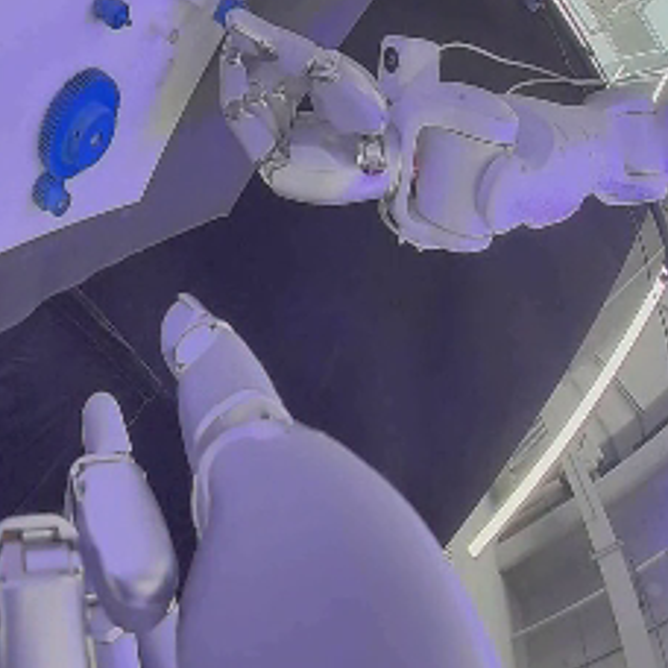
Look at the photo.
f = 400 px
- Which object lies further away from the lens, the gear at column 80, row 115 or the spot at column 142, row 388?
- The spot at column 142, row 388 is the farther one.
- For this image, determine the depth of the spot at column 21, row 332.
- The depth is 61.6 cm.
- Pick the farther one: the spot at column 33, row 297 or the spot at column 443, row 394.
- The spot at column 443, row 394 lies farther out.
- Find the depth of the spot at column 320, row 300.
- It's about 105.9 cm away.
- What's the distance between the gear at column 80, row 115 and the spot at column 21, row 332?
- Roughly 62.7 cm in a straight line.
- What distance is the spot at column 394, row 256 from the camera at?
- About 108.8 cm.
